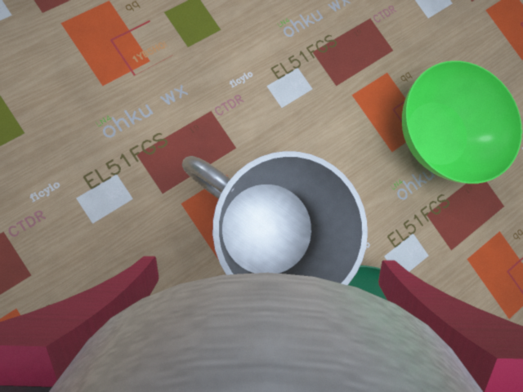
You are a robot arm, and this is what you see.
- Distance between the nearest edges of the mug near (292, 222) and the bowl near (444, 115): 9.6 centimeters
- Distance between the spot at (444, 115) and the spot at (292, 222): 19.0 centimeters
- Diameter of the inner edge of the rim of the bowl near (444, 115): 10.9 centimeters
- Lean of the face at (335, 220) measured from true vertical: 0 deg
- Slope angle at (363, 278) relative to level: 37 deg
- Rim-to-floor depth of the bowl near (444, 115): 3.2 centimeters
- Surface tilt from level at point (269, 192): 0 deg
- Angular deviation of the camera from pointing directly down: 10 deg
